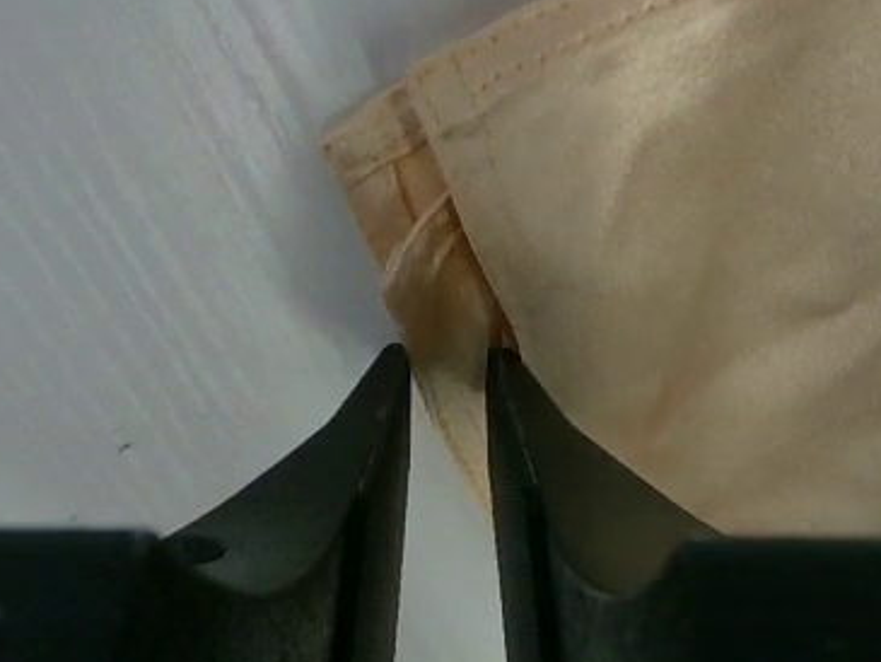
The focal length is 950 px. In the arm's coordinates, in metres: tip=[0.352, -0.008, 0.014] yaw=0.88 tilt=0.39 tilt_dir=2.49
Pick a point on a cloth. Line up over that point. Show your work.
Cloth: pixel (841, 196)
Spot straight below the gripper: (444, 372)
Offset right in the picture ≈ 0.056 m
Offset up in the picture ≈ 0.031 m
Picture right, in the arm's axes = (cos(yaw), sin(yaw)) = (cos(0.88), sin(0.88)) = (0.637, 0.771)
Picture up, in the arm's axes = (-sin(yaw), cos(yaw)) = (-0.771, 0.637)
Move = offset right × picture right + offset up × picture up = 0.056 × (0.637, 0.771) + 0.031 × (-0.771, 0.637) = (0.012, 0.063) m
Target = tip + move = (0.352, -0.008) + (0.012, 0.063) = (0.364, 0.055) m
Length of the move = √(0.012² + 0.063²) = 0.064 m
Lined up before the move (within 0.02 m)? 0.064 ≥ 0.02, so no
